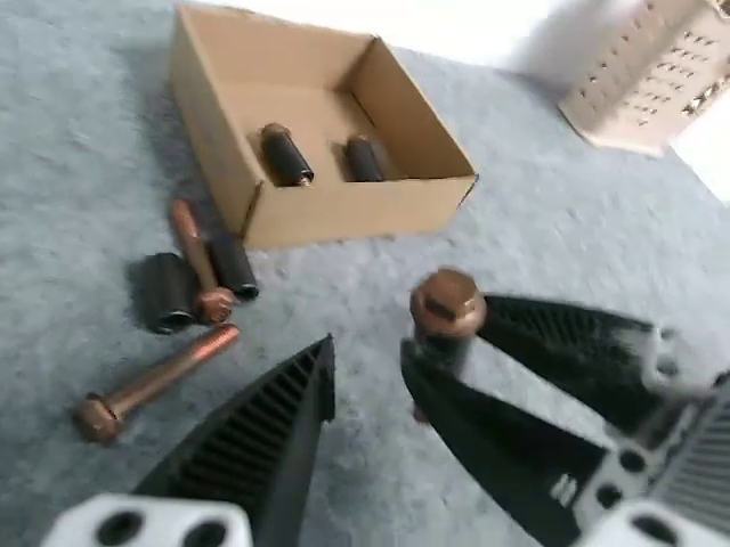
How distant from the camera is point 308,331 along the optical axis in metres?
0.26

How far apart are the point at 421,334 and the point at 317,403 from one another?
0.04m

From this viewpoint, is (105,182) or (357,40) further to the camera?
(357,40)

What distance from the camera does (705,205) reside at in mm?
574

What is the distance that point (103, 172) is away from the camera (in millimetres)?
272

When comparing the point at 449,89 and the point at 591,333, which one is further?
the point at 449,89

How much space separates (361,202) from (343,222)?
0.02 m

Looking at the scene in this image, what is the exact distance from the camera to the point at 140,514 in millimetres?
72

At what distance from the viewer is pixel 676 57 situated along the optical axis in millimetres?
499

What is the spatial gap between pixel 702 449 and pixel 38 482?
0.654 feet

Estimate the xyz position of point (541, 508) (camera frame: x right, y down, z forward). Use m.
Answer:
(0.040, 0.053, 0.116)

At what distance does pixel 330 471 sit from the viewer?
0.21m

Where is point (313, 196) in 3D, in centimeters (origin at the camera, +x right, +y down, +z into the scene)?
(-2.7, -3.9, 26.3)

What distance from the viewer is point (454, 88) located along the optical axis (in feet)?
1.67

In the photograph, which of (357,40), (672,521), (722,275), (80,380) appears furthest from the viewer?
(722,275)

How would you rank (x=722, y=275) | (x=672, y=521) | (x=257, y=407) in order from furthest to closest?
(x=722, y=275) → (x=257, y=407) → (x=672, y=521)

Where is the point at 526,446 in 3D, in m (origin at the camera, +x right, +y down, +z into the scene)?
(0.040, 0.043, 0.128)

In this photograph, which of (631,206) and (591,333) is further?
(631,206)

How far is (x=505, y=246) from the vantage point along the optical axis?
0.38 m

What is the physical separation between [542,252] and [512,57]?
30.1 centimetres

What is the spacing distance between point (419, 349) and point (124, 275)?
15.8cm

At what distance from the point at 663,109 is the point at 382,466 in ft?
1.72

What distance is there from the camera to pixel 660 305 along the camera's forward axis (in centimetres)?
40.6
